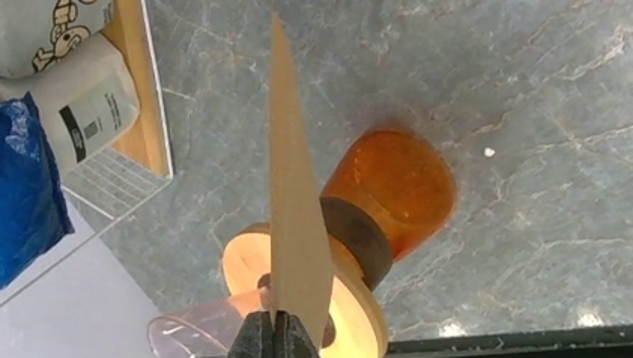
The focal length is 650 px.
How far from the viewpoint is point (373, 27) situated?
0.43 m

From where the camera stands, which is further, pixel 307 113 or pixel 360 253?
pixel 307 113

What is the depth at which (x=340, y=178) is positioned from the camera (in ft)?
1.48

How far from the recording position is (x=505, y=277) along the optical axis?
18.98 inches

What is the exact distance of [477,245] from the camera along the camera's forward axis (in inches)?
18.92

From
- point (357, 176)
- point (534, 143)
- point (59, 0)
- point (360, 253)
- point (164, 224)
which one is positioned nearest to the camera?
point (360, 253)

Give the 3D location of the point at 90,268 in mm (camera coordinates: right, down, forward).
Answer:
(-335, 133, 937)

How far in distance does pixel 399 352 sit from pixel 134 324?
491 millimetres

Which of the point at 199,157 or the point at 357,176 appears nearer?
the point at 357,176

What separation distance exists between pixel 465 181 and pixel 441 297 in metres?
0.13

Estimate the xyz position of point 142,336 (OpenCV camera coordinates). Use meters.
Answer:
(-0.266, 0.239, 0.957)

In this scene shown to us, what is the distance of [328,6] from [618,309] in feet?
0.92

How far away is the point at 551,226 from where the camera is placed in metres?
0.43

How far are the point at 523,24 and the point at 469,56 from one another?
3.9cm

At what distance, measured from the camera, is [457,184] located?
18.11 inches

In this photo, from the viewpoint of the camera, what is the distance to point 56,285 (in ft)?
2.96

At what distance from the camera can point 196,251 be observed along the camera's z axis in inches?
29.53

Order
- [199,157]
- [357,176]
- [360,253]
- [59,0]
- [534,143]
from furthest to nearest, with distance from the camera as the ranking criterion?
[199,157] > [59,0] > [357,176] > [534,143] > [360,253]

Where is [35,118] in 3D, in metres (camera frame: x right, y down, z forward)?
(-0.195, -0.042, 0.446)

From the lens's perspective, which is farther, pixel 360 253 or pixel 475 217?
pixel 475 217

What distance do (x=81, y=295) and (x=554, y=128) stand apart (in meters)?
0.74

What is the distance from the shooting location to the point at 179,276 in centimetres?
81.2

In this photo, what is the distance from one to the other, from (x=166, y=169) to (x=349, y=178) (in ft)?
0.93
